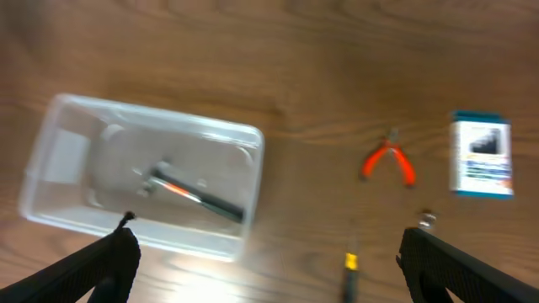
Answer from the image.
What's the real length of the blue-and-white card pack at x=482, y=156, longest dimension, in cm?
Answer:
14.2 centimeters
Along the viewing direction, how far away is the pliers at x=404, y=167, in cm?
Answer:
45.8 centimeters
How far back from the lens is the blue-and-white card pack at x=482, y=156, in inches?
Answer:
17.3 inches
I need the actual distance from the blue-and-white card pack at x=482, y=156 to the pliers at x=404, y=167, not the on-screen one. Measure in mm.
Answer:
121 millimeters
